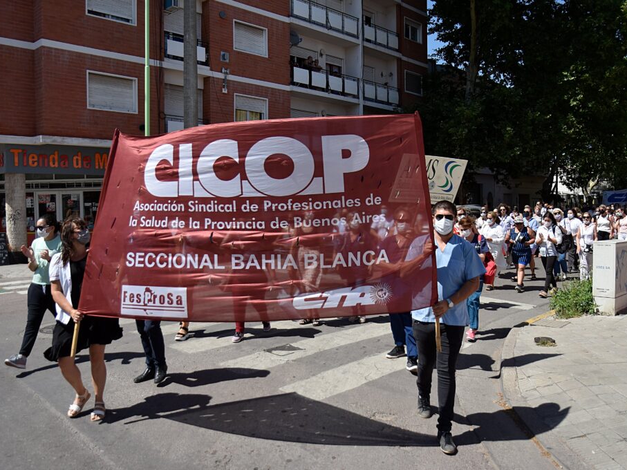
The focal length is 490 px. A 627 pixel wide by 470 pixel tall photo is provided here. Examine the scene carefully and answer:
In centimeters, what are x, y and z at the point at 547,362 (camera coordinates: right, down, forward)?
(265, 144, 551)

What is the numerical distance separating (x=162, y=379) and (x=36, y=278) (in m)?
2.04

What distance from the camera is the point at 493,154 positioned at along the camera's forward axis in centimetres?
2274

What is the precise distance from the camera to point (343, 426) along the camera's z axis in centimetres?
419

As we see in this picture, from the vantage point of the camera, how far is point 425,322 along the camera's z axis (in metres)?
3.99

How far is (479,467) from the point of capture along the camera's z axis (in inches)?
138

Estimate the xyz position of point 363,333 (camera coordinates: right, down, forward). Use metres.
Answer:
(0.74, 1.45, 7.28)

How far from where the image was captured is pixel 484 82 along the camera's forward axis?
2554cm

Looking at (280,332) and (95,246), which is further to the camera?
(280,332)

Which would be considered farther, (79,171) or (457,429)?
(79,171)

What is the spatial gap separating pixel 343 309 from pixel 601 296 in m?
6.12

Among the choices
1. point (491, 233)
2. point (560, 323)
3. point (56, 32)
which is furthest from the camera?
point (56, 32)

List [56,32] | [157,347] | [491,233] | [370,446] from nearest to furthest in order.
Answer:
[370,446] < [157,347] < [491,233] < [56,32]

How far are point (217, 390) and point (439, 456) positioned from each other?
2.38 m

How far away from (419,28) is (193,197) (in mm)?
30470

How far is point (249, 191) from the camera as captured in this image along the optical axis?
152 inches

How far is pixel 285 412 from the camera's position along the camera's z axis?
447 cm

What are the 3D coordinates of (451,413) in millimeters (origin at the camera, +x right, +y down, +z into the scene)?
(1056, 1364, 3743)

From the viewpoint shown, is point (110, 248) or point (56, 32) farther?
point (56, 32)

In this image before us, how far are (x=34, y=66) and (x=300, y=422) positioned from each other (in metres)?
17.6

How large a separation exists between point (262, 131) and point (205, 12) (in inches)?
756

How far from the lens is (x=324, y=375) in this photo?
546cm

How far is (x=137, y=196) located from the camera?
13.4 feet
